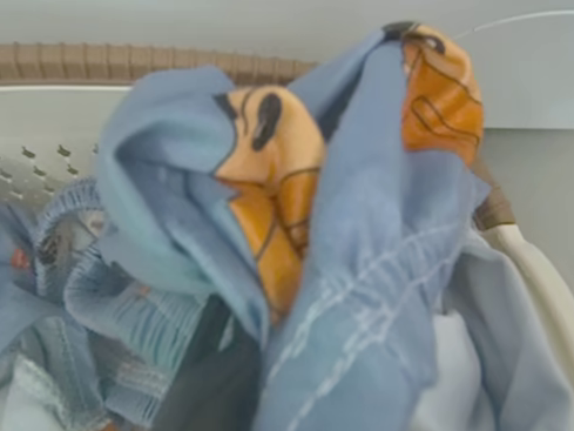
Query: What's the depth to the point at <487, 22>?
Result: 22.8 centimetres
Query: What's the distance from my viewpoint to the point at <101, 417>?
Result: 19.7 centimetres
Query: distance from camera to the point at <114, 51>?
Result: 18.8 centimetres
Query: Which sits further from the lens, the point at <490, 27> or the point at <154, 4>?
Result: the point at <490, 27>
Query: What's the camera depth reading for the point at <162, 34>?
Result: 21.1 centimetres
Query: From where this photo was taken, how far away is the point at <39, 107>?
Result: 19.4 centimetres
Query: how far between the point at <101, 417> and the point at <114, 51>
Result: 12.1 centimetres
